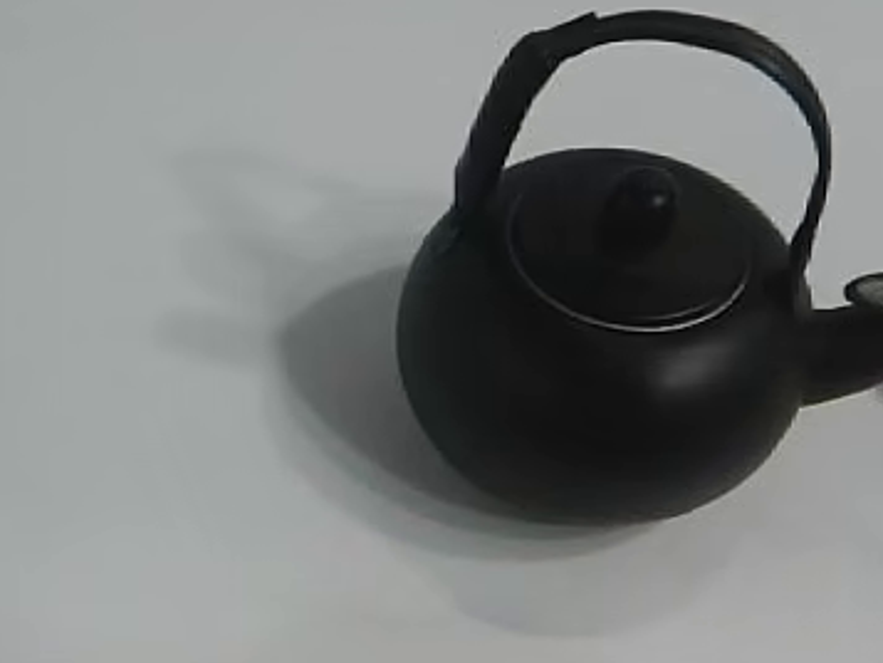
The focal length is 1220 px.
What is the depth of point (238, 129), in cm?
50.9
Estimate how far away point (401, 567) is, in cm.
38.7
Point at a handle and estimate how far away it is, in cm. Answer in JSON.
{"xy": [535, 58], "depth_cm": 33.2}
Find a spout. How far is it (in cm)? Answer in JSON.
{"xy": [876, 347], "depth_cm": 34.6}
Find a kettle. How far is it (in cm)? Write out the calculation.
Location: (612, 337)
Edges: (660, 10), (769, 452)
Apparent size = sqrt((769 - 660)^2 + (452 - 10)^2) = 455 px
True size ≈ 13.1 cm
Distance = focal length * true size / apparent size = 1220 * 13.1 / 455 = 35.1 cm
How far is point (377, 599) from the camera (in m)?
0.381
